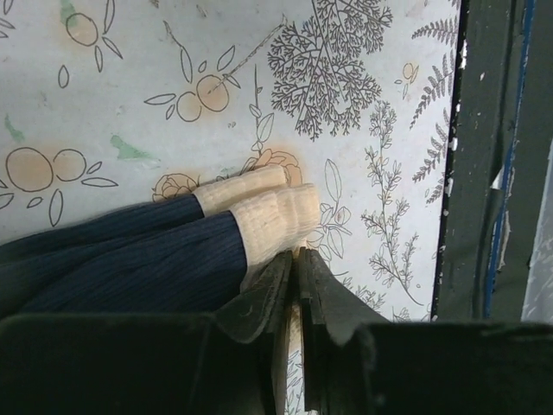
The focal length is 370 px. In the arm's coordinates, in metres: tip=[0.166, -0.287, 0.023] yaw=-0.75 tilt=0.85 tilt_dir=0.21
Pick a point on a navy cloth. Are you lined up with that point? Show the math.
Navy cloth: at (153, 258)
Where the gripper would land, going straight down: (277, 248)
Error right in the image ≈ -0.055 m
Error up in the image ≈ 0.013 m, after correcting for the viewing angle (in raw pixels, the point is below the landing spot)
Image right, in the arm's axes = (cos(yaw), sin(yaw)) = (cos(-0.75), sin(-0.75)) = (0.732, -0.682)
Image up, in the arm's axes = (-sin(yaw), cos(yaw)) = (0.682, 0.732)
Move = error right × image right + error up × image up = -0.055 × (0.732, -0.682) + 0.013 × (0.682, 0.732) = (-0.031, 0.047) m
New position = tip + move = (0.166, -0.287) + (-0.031, 0.047) = (0.135, -0.240) m
Length of the move = √((-0.031)² + 0.047²) = 0.056 m
Lined up (within 0.02 m)? 0.056 ≥ 0.02, so no
